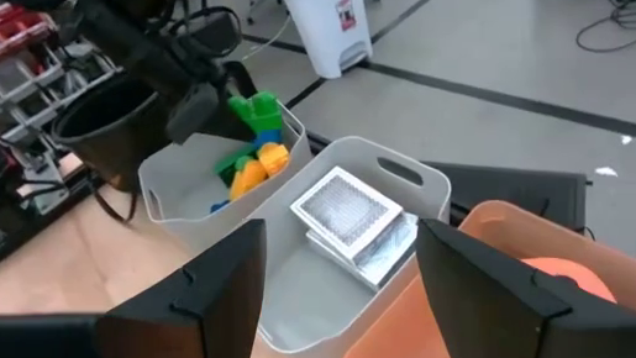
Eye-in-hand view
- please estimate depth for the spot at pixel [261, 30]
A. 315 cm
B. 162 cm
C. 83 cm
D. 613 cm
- A
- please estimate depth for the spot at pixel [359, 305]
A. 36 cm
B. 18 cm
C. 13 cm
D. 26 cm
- A
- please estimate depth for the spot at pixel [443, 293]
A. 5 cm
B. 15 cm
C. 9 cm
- C
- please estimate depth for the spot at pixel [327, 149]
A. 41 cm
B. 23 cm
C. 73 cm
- A
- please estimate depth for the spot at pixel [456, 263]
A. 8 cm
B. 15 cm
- A
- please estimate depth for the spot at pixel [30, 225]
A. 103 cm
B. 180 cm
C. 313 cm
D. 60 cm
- D
